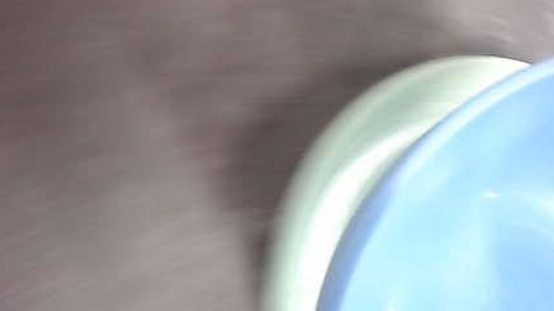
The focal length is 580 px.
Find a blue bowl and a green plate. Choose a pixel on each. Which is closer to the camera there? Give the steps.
Blue bowl: pixel (524, 275), depth ≈ 17.9 cm
Green plate: pixel (354, 151), depth ≈ 25.2 cm
Comparison: 17.9 < 25.2
Closer: blue bowl
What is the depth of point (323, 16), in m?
0.267
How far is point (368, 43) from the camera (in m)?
0.275
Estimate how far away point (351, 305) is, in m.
0.155
